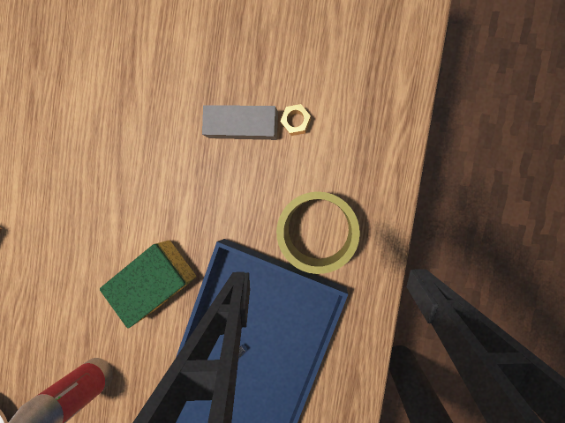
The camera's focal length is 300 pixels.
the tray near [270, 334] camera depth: 39.7 centimetres
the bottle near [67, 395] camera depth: 36.3 centimetres
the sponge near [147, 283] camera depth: 37.8 centimetres
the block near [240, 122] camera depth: 37.1 centimetres
